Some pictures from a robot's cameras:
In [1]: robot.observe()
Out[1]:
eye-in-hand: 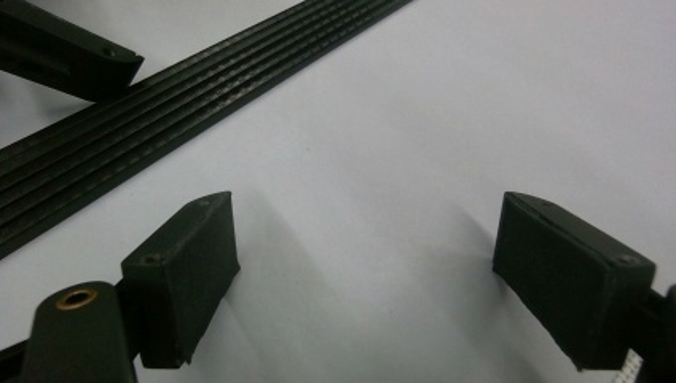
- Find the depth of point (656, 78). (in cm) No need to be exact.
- 14 centimeters
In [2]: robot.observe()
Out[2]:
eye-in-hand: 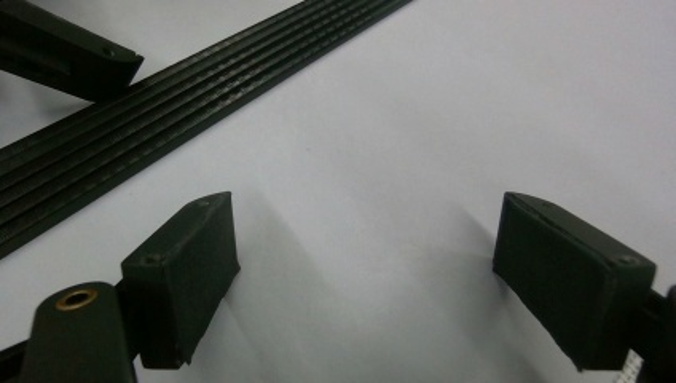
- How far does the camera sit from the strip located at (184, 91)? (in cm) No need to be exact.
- 13 centimeters
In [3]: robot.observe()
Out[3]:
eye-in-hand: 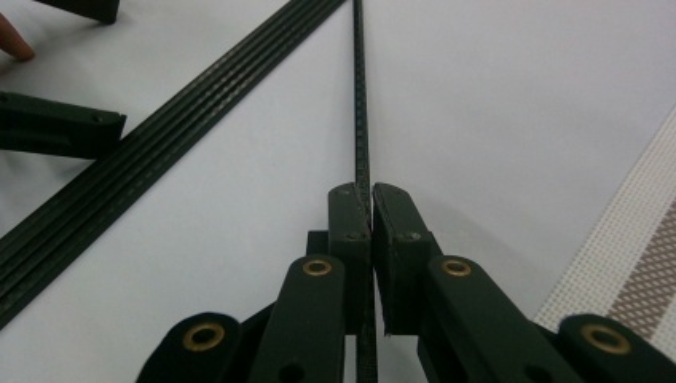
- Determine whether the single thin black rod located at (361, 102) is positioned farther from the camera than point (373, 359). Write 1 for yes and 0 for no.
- 1
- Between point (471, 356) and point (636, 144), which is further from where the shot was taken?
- point (636, 144)
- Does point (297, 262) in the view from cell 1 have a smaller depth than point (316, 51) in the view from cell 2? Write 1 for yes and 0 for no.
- 1
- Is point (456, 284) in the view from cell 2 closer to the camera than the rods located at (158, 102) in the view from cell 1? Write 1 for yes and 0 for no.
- 1
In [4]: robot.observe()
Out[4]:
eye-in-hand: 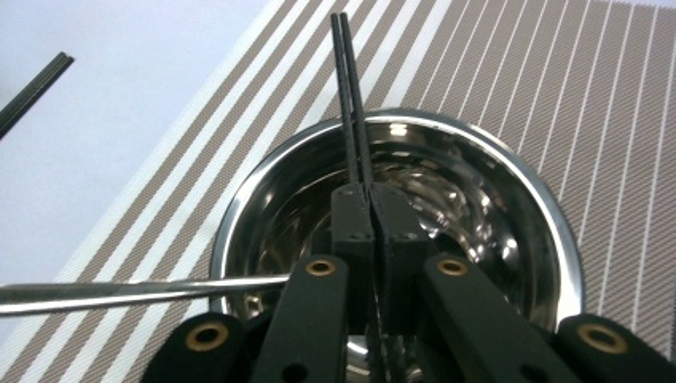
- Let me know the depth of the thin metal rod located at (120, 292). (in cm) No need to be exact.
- 10 centimeters
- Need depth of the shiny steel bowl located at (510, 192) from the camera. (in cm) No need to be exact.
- 14 centimeters
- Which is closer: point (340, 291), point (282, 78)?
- point (340, 291)
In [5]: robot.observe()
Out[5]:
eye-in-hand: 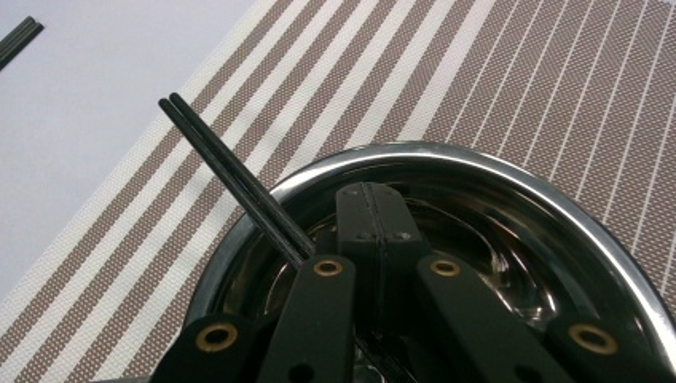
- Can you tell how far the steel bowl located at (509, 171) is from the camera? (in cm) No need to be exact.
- 11 centimeters
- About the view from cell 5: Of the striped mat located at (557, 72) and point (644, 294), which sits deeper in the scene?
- the striped mat located at (557, 72)
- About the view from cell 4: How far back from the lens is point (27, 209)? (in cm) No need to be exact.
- 24 centimeters
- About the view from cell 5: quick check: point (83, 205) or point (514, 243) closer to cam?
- point (514, 243)
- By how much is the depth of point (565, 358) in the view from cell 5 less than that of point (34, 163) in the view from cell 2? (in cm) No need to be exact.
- 6 centimeters
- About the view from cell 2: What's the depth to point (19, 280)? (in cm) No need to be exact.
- 10 centimeters
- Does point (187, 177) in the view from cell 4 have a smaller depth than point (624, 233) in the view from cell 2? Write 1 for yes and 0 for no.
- 0
